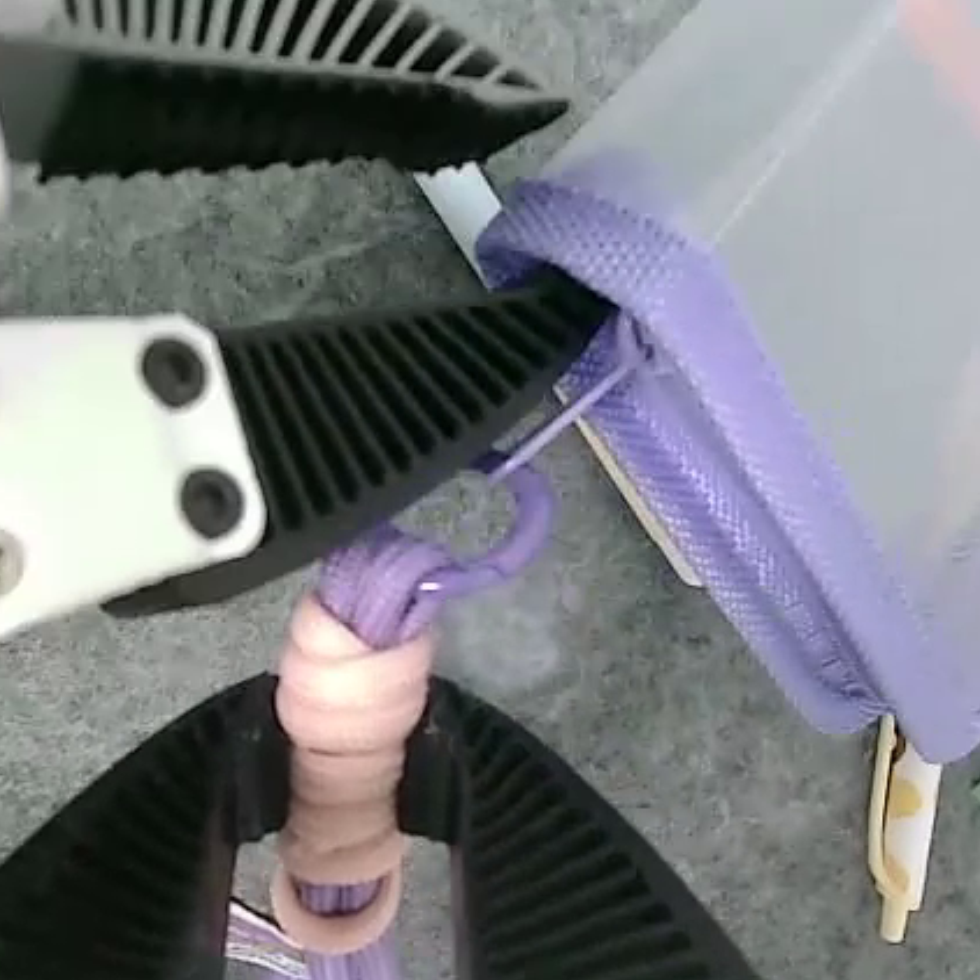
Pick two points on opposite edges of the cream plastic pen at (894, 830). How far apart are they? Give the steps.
Physical size ≈ 1.6 cm
Opposite edges: (869, 828), (932, 834)
Size in the image = √((932 - 869)² + (834 - 828)²) = 63 px
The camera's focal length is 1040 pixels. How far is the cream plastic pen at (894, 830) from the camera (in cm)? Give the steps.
Depth = focal length · physical size / size in the image = 1040 · 1.6 / 63 = 26.4 cm
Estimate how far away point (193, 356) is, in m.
0.08
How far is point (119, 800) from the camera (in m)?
0.10
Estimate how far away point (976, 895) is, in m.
0.28
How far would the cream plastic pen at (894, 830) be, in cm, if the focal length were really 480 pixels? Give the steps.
Depth = focal length · physical size / size in the image = 480 · 1.6 / 63 = 12.2 cm
